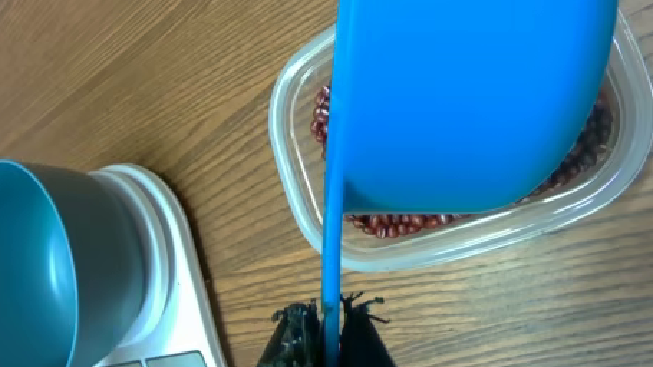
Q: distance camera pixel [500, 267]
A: 255 mm.
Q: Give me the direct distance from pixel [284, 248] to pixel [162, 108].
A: 163 mm.
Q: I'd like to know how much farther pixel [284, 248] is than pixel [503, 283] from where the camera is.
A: 76 mm.
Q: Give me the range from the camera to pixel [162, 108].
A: 389 mm.
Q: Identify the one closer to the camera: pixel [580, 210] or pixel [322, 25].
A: Pixel [580, 210].
